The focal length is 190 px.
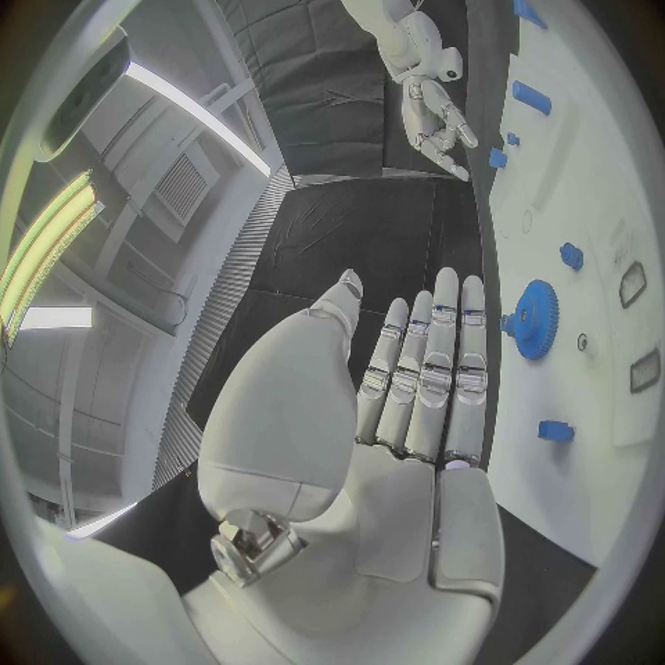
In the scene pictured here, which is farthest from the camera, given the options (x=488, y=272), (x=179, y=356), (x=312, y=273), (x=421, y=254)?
(x=179, y=356)

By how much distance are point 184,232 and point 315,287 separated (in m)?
1.620

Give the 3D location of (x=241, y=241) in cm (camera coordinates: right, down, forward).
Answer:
(-81.6, -64.6, 146.2)

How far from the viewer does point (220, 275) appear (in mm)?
1407

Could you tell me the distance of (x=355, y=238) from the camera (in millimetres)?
920

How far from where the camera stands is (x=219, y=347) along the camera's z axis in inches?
41.52

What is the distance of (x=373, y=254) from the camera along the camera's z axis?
2.796 feet

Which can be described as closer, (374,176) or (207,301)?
(374,176)

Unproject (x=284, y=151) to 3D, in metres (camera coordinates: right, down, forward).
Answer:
(-0.370, -1.073, 1.117)

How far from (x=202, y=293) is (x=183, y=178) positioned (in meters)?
1.044

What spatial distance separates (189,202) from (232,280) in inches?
40.53

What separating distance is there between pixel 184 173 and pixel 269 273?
4.902 feet

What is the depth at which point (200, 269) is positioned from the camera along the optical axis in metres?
1.434

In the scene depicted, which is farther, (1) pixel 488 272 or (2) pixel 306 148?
(2) pixel 306 148

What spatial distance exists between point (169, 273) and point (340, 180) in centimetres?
164.0

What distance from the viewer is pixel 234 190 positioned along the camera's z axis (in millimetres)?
1709

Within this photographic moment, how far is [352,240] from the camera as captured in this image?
0.925 m

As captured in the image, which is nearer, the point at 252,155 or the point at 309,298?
the point at 309,298

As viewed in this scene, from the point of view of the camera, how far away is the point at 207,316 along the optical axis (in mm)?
1283

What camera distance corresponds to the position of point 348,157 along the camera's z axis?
1.019m

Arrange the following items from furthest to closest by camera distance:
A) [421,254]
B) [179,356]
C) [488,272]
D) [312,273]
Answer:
[179,356] > [312,273] > [421,254] > [488,272]

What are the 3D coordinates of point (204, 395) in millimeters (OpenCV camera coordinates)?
(-774, 294, 939)

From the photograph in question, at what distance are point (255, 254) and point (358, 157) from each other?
0.907 meters
